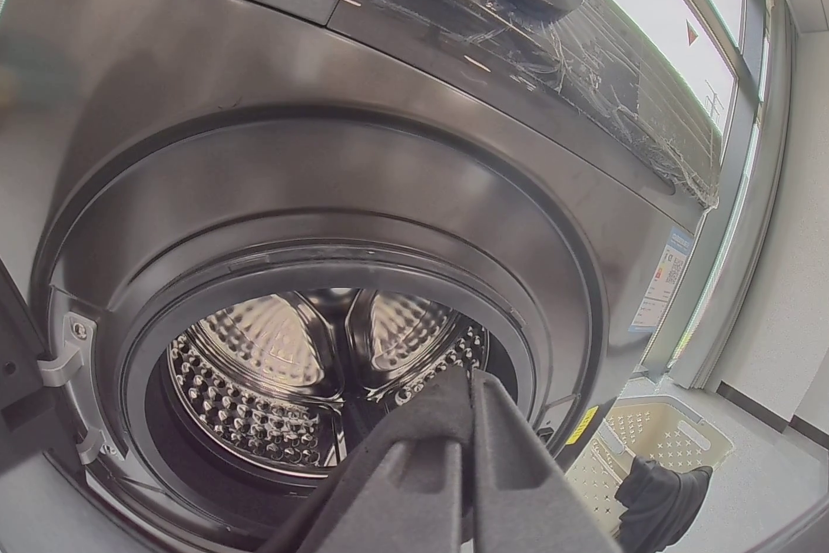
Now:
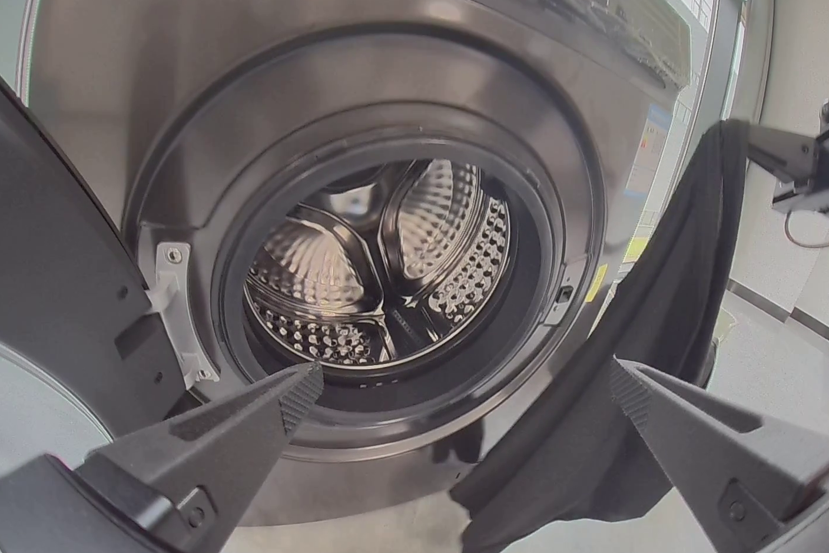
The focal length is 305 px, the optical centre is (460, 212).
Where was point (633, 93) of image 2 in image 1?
[653, 215]
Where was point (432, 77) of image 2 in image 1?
[397, 182]
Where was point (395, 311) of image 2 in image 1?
[353, 405]
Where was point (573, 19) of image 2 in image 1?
[593, 124]
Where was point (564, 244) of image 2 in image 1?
[549, 384]
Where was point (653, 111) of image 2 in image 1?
[674, 236]
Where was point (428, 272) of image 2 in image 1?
[398, 365]
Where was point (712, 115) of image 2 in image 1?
[720, 221]
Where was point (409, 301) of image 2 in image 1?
[372, 394]
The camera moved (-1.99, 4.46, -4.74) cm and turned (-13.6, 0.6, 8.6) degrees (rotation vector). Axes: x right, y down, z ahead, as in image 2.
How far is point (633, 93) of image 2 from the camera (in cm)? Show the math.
In image 1: (653, 215)
Lens distortion: too large to triangulate
Depth by eye ~ 27.4 cm
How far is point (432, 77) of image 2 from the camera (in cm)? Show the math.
In image 1: (397, 182)
Lens distortion: small
With the camera's turn undone = (397, 182) rotated by (13.6, -0.6, -8.6) degrees = (381, 117)
Shift in x = 381 - 432 = -51 px
Pixels from centre = 381 - 460 = -79 px
Depth = (focal length * move right - pixels from centre * move ahead) / shift = (305 * (-1.99) - (-79) * (-4.74)) / (-51) = (-606.95 - 374.46) / (-51) = -981.41 / (-51) = 19.2 cm
